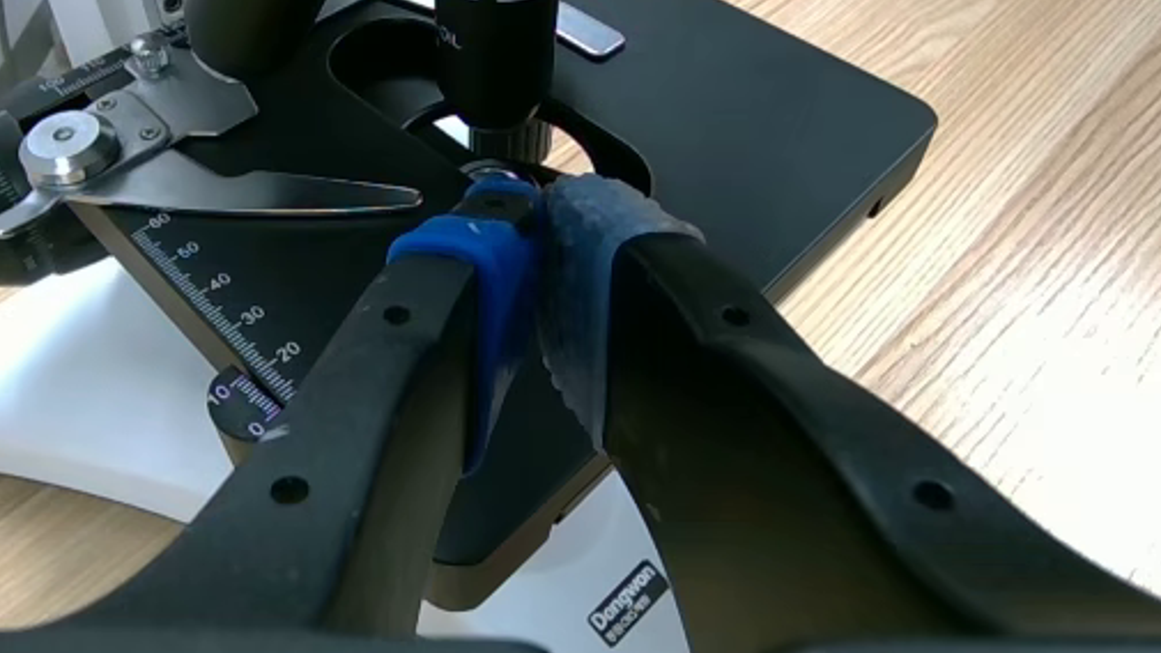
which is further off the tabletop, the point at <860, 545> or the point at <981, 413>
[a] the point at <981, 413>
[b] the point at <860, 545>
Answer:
b
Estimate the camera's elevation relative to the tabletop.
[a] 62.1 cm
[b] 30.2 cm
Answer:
b
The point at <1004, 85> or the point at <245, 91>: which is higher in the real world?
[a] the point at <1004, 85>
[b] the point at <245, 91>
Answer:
b
